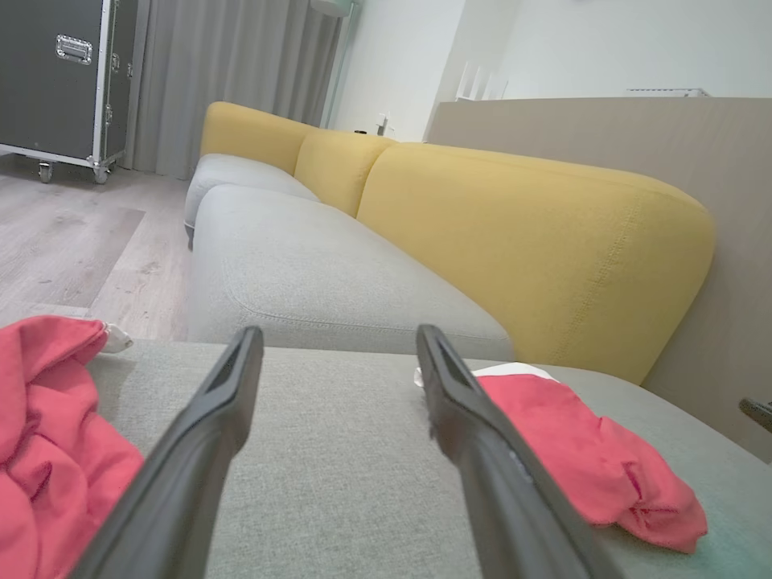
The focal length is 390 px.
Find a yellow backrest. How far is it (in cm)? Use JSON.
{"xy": [571, 244], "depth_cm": 71.4}
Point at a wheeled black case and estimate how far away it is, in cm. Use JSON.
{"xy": [38, 55], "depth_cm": 178.9}
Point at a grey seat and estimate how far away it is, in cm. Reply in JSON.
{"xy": [299, 274], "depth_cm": 64.9}
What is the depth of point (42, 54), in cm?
179.5
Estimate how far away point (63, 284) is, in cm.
112.7
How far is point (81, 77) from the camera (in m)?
1.89
